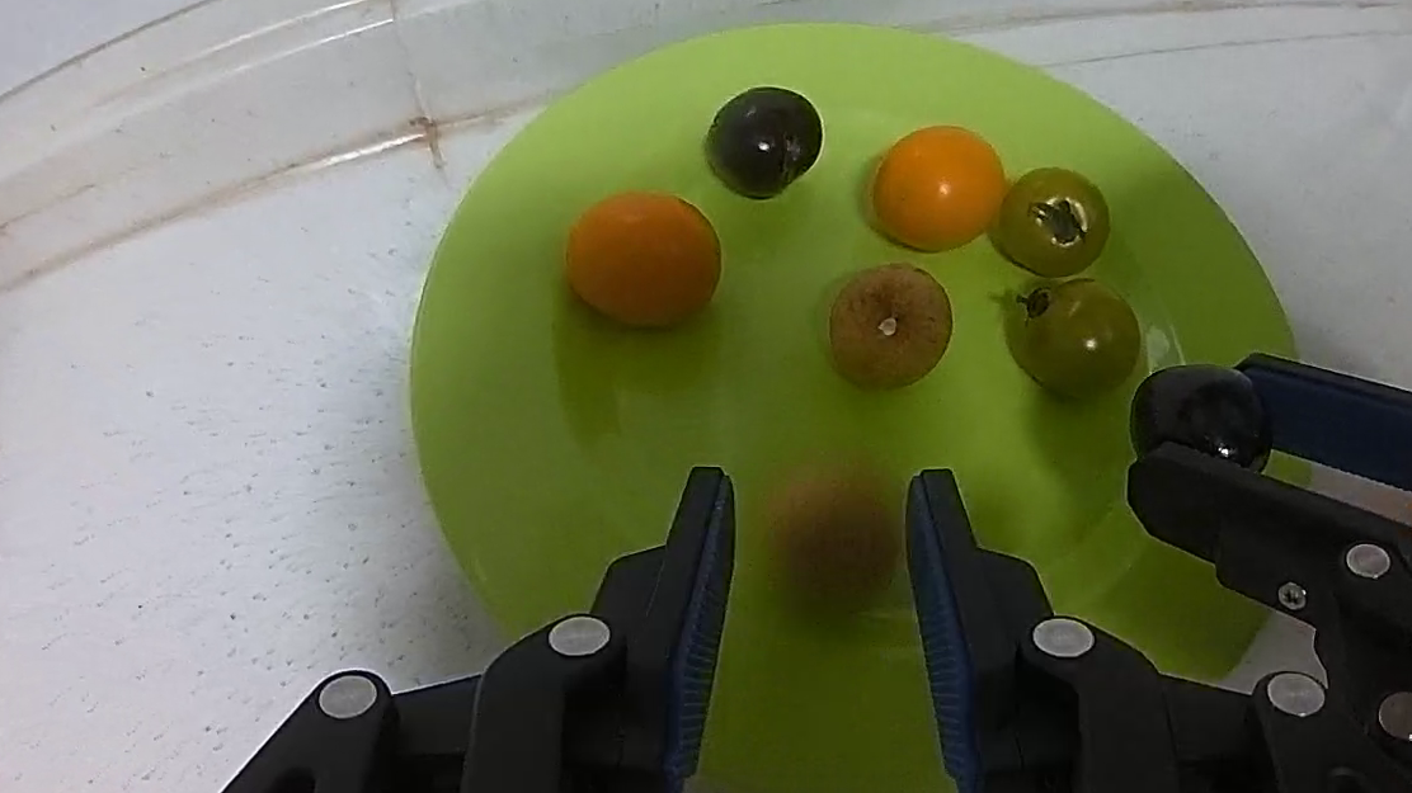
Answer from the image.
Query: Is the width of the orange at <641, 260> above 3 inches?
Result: no
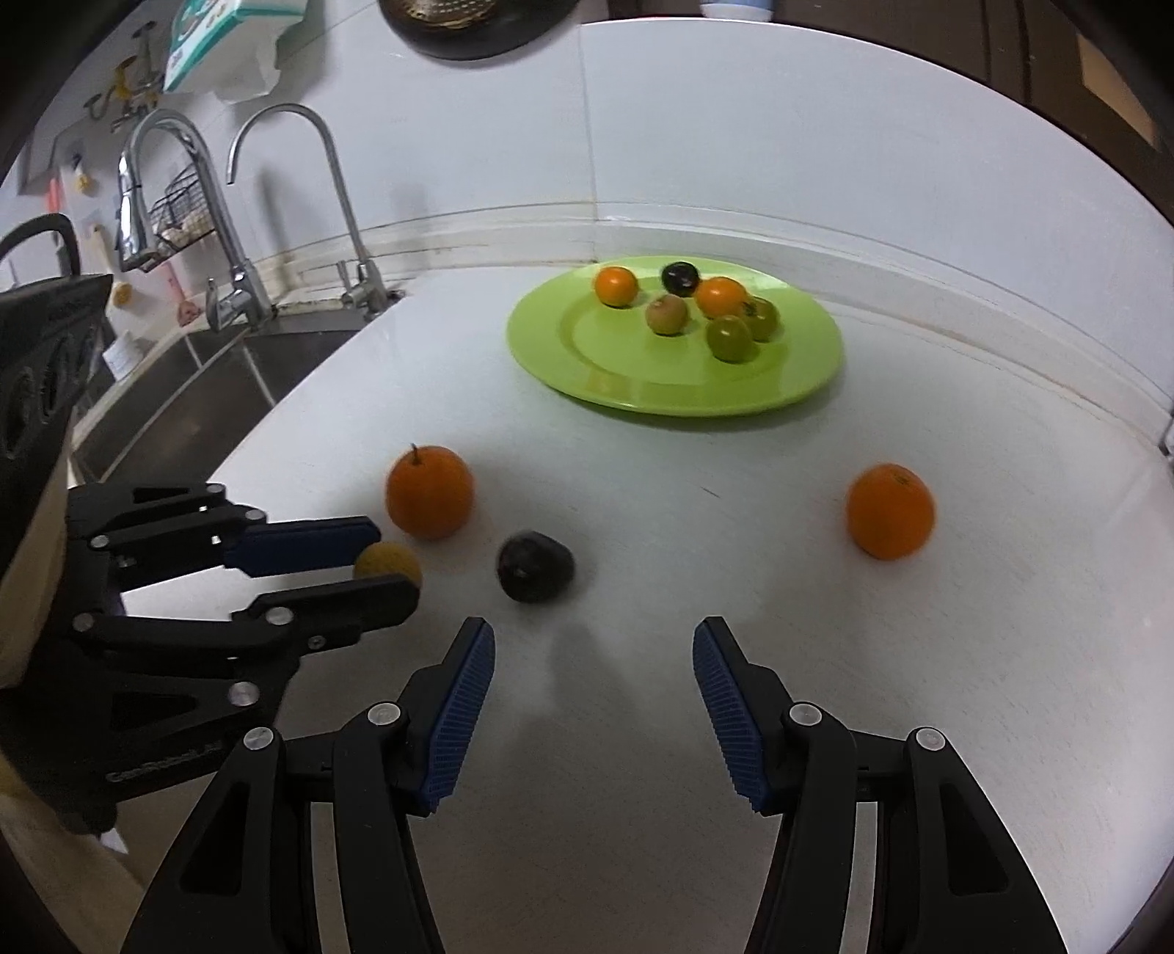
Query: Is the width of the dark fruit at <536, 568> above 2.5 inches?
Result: no
